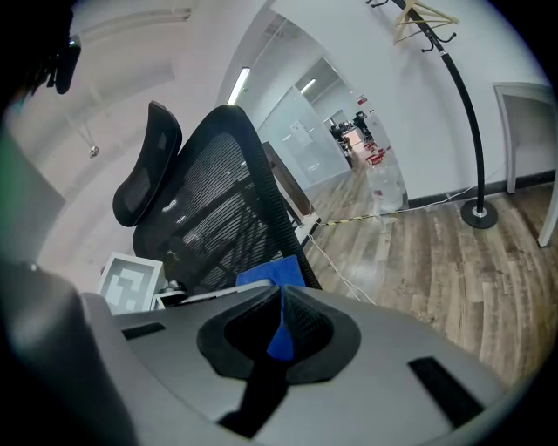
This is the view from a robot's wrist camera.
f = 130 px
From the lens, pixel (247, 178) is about 19.6 centimeters away.
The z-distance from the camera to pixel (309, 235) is 160.8 centimeters.
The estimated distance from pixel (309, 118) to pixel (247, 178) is 330.9 centimeters.
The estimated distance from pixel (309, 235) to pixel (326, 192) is 137.6 centimeters.
